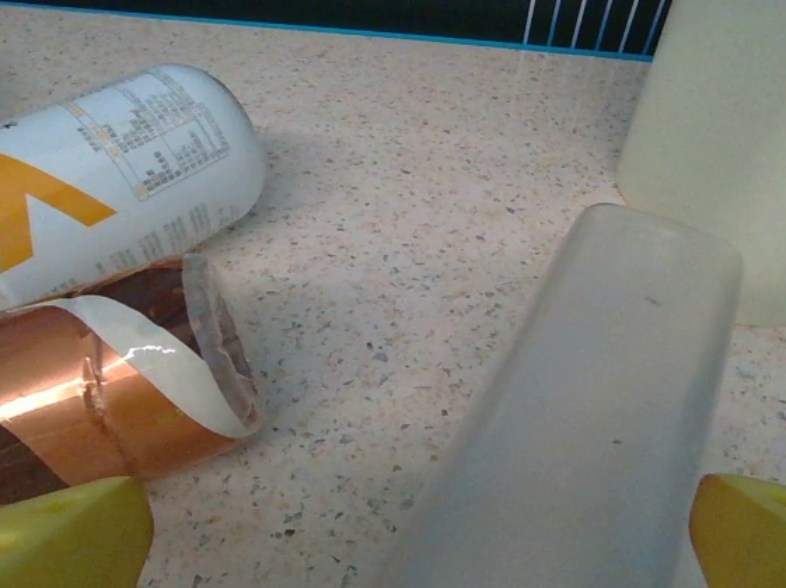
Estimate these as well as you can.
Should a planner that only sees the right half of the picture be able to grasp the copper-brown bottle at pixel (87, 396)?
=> no
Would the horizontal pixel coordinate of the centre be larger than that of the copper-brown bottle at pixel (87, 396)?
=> yes
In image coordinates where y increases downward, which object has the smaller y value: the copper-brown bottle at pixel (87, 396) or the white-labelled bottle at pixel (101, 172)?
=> the white-labelled bottle
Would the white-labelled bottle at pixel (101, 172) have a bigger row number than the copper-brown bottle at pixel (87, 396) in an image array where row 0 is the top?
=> no
